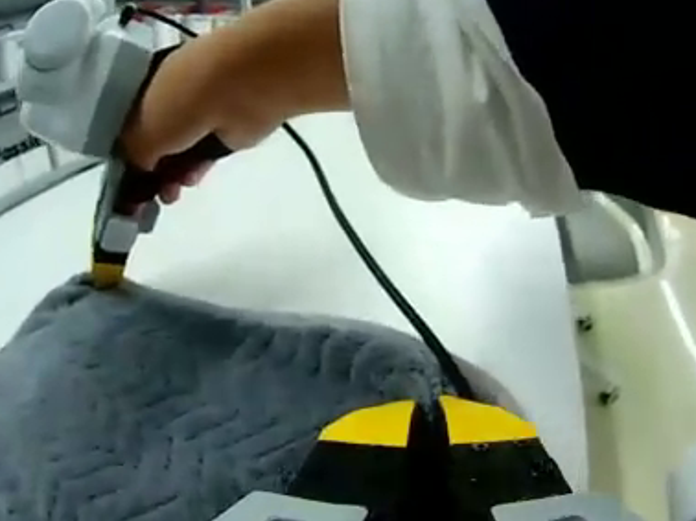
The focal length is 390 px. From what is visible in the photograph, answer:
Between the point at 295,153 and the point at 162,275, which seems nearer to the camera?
the point at 162,275

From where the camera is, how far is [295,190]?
0.44m

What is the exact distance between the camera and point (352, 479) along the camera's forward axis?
7.6cm

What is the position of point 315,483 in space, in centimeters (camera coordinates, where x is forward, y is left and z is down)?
(7.4, 0.9, 4.8)

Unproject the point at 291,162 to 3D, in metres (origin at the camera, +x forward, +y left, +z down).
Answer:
(0.576, 0.088, -0.145)

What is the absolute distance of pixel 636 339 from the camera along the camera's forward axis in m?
0.98

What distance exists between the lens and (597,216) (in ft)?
2.49

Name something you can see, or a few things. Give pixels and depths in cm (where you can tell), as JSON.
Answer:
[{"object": "grey towel", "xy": [142, 433]}, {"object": "white table", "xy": [271, 249], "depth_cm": 30.9}]

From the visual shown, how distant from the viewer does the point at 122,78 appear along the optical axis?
16.2 centimetres

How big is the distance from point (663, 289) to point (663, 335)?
29.5 centimetres

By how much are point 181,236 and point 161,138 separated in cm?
19.4

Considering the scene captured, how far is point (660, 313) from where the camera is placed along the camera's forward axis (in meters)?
1.04

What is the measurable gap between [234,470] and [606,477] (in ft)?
3.00

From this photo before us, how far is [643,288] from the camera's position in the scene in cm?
117.9

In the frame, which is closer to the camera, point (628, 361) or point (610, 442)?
point (610, 442)

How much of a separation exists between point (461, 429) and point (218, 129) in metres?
0.18

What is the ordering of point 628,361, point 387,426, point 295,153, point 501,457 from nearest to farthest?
point 501,457 < point 387,426 < point 295,153 < point 628,361

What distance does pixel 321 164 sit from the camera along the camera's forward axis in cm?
53.6
